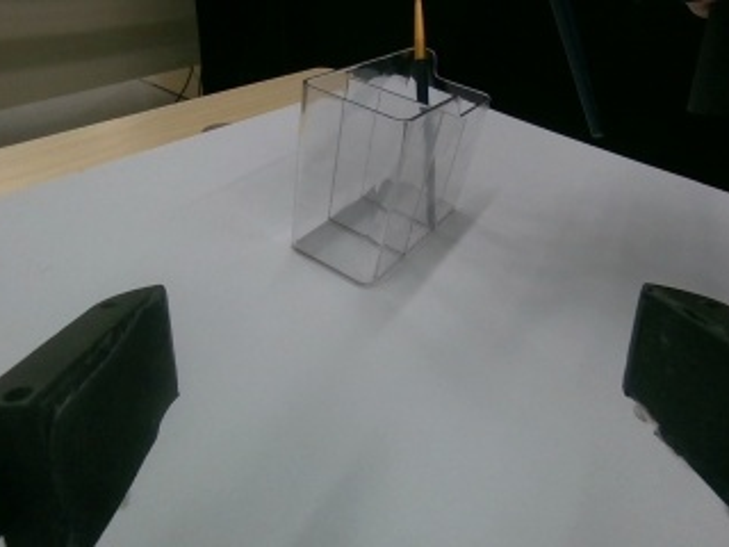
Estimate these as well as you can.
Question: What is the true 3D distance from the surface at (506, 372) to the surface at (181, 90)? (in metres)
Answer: I'd say 2.08 m.

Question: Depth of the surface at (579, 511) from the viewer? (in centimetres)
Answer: I'd say 20 cm.

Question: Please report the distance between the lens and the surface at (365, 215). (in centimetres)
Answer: Looks like 26 cm.

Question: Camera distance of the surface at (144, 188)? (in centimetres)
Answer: About 33 cm.

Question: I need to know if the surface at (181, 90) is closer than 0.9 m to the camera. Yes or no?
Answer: no

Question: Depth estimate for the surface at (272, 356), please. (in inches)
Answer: Somewhere near 9 in.

